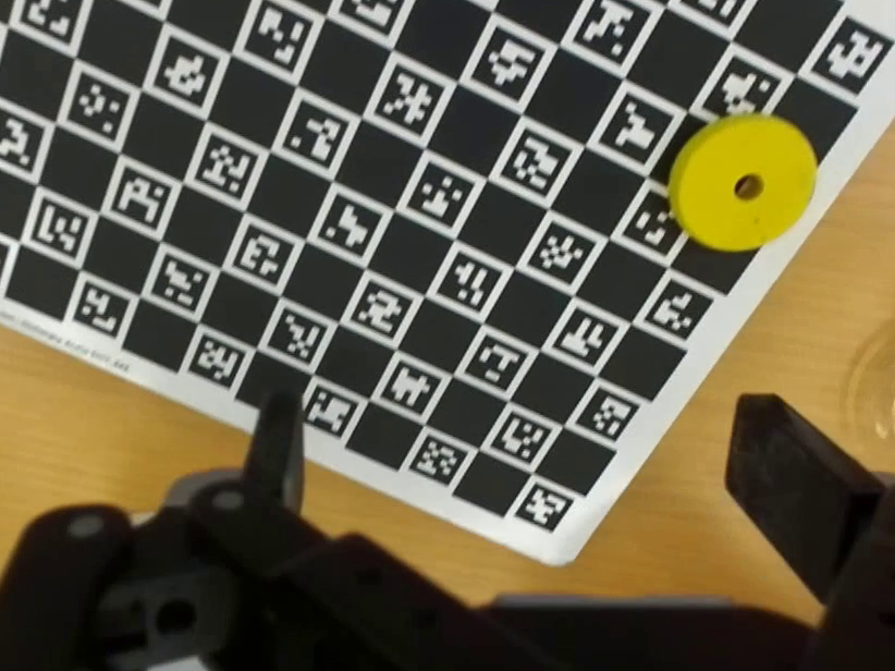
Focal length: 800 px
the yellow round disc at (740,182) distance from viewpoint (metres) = 0.22
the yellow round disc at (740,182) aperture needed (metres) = 0.04
